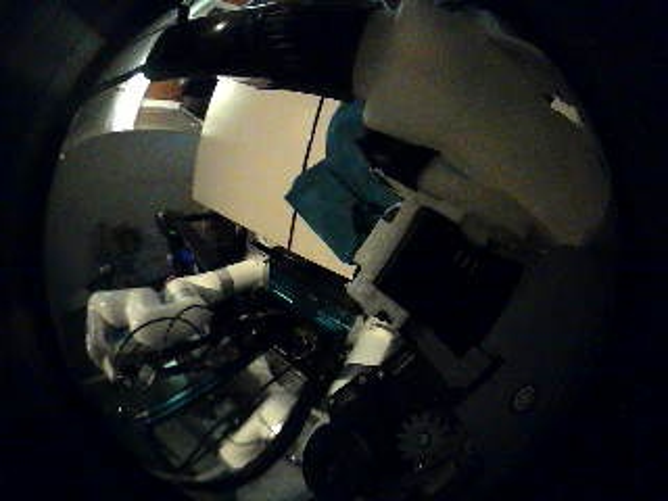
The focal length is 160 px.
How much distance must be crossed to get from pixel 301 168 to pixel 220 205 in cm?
43.2

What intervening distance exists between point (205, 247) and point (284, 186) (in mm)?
571

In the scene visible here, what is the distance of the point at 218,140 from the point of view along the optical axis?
50.7 cm

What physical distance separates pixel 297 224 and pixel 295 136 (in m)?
0.217

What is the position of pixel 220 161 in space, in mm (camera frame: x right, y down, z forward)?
(-456, -349, 510)

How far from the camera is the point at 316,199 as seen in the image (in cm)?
32.1

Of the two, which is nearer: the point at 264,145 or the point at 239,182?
the point at 264,145

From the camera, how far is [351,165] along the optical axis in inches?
10.05

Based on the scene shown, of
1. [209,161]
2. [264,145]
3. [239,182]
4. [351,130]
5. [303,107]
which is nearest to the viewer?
[351,130]

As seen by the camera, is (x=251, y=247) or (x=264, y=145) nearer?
(x=264, y=145)

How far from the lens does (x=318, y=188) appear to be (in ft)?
1.031

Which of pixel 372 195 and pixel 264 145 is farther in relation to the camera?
pixel 264 145

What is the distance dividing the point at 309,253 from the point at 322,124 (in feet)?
0.988

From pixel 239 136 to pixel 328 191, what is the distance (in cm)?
44.1

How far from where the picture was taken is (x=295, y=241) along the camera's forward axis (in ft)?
1.275

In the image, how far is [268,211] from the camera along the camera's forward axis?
0.411m

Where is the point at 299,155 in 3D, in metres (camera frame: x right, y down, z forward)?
(-0.076, -0.214, 0.334)

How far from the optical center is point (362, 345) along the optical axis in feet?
1.085

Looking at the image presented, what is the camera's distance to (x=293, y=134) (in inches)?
13.03

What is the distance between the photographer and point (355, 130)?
0.758 ft

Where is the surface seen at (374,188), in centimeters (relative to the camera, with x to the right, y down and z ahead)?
(7.2, -9.9, 25.4)

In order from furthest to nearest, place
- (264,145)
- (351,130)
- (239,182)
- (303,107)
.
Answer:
1. (239,182)
2. (264,145)
3. (303,107)
4. (351,130)

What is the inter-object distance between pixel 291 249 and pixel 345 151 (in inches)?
10.33
